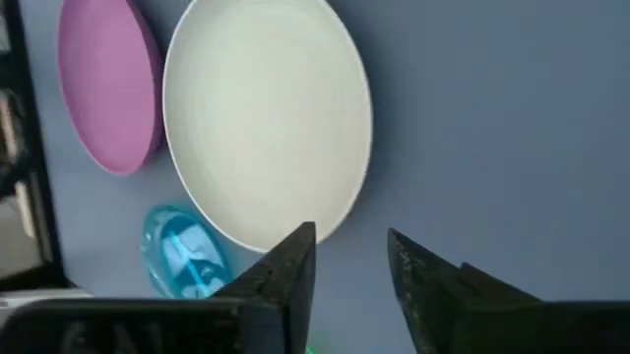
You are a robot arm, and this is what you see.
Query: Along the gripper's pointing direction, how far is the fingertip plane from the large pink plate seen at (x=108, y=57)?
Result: Counting only the direction the gripper points, the large pink plate seen at (x=108, y=57) is ahead of the jaw tips by 10.8 inches.
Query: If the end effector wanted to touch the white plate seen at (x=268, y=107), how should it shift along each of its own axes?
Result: Expressed in the hand's own frame, the displacement to the white plate seen at (x=268, y=107) is 1.9 inches to the left, 0.8 inches up and 6.1 inches forward.
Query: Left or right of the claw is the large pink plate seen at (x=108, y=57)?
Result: For alignment with the large pink plate seen at (x=108, y=57), the direction of travel is left.
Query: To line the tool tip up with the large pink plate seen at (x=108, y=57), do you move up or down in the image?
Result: For pointing at the large pink plate seen at (x=108, y=57), the required shift in the wrist image is up.
